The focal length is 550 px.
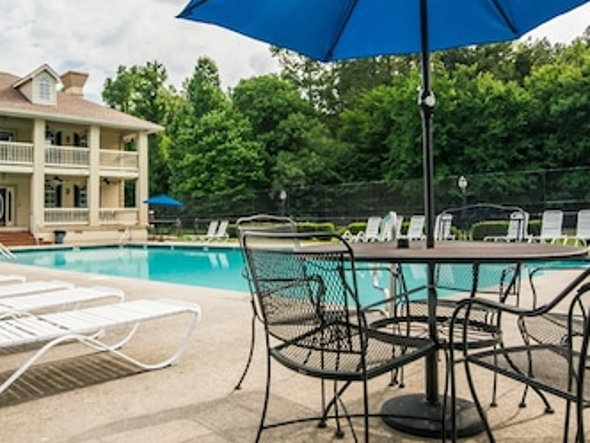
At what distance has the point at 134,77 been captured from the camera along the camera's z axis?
129 ft

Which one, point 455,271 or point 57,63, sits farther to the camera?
point 57,63

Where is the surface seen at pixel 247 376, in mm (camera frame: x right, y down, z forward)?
(-283, 899, 3252)

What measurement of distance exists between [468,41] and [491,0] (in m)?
0.43

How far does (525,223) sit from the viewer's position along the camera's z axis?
5.19 m

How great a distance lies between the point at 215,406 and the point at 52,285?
103 inches

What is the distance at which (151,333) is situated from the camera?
4.35 m

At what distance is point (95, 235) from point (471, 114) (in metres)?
17.9

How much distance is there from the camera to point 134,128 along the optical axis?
23.5m

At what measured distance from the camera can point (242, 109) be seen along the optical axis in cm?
3220

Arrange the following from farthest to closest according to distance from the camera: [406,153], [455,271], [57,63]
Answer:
[406,153] > [57,63] > [455,271]

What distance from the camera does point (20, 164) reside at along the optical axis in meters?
20.6

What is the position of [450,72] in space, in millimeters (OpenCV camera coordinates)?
(8693, -8458, 31071)

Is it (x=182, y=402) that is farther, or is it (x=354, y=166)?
(x=354, y=166)

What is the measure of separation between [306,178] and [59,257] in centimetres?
1462

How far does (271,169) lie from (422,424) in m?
28.7

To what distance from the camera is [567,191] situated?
1908 centimetres

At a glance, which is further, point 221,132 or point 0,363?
point 221,132

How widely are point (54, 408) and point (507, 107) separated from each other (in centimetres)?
2637

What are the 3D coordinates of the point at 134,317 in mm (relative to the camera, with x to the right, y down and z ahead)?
(-960, 565, 3245)

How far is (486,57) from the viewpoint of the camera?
31480 mm

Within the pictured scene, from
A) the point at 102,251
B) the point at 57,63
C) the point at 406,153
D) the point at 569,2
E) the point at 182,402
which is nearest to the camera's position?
the point at 182,402

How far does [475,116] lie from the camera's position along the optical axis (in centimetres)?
2615
